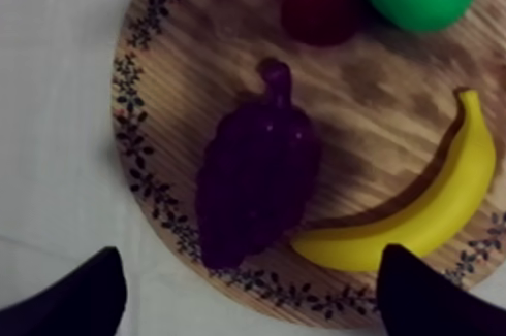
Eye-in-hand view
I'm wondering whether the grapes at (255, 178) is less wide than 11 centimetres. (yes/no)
yes
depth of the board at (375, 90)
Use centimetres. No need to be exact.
24 centimetres
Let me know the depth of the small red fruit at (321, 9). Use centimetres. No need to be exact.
19 centimetres
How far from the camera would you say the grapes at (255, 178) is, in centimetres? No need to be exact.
21 centimetres
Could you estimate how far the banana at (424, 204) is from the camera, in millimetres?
221 millimetres
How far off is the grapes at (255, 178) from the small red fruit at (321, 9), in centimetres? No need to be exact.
9 centimetres
